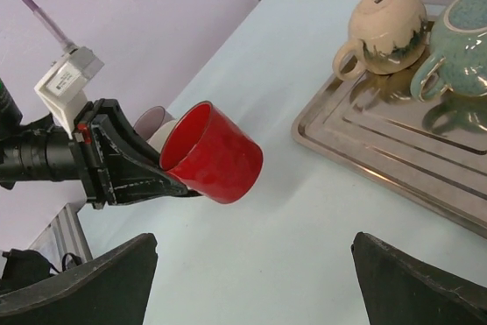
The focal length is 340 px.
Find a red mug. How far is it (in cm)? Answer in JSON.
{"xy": [207, 153], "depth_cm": 33.7}
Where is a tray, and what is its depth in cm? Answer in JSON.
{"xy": [455, 153], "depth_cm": 38.3}
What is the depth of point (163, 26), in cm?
77.5
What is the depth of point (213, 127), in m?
0.337
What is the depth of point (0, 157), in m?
0.335
